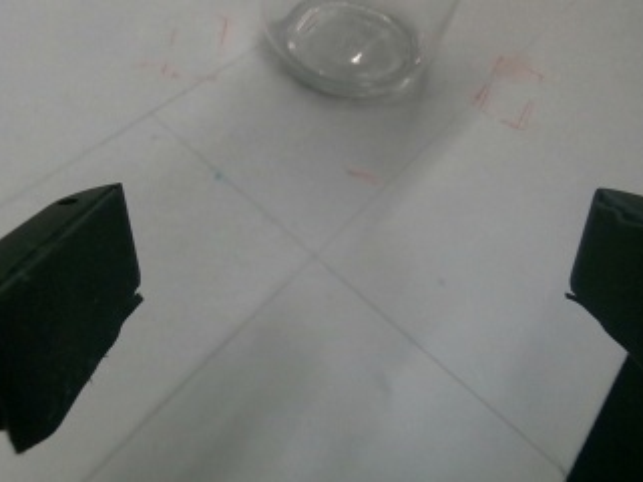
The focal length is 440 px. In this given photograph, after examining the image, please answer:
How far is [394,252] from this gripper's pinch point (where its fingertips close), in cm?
6.1

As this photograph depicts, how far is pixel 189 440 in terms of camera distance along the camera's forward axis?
12.6 cm

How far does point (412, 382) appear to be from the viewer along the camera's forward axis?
5.57 inches

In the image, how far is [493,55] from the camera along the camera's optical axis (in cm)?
22.3

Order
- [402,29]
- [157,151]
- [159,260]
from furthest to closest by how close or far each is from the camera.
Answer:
[402,29] > [157,151] > [159,260]

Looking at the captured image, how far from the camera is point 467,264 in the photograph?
0.165 m

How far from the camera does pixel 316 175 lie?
17.5cm

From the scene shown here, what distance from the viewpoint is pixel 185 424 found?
128 mm

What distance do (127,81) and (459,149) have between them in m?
0.147

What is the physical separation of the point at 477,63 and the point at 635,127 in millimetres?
85

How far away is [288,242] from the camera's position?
0.526 ft

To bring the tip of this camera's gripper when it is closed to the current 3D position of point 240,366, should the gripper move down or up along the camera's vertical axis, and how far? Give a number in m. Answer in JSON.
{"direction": "down", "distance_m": 0.044}

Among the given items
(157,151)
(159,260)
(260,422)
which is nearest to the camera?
(260,422)

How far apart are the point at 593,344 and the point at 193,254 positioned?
0.483 ft

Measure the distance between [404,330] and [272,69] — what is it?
0.431 ft

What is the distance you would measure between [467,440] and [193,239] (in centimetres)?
11.3

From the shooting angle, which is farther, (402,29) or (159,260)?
(402,29)

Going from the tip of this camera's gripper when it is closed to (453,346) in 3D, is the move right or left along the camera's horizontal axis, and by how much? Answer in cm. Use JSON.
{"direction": "right", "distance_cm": 3.9}

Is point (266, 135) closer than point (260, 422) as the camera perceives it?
No

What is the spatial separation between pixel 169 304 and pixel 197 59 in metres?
0.117

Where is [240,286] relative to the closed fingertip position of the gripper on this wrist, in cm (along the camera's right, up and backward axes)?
(-3.4, -2.0, -4.2)

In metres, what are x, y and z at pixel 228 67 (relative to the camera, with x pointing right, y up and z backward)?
(-0.042, 0.079, -0.198)

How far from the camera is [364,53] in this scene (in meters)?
0.213

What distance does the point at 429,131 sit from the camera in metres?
0.194

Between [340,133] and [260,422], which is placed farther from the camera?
[340,133]

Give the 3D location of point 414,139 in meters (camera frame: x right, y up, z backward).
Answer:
(0.041, 0.044, -0.191)

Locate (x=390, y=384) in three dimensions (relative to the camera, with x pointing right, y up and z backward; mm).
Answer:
(22, -46, -140)
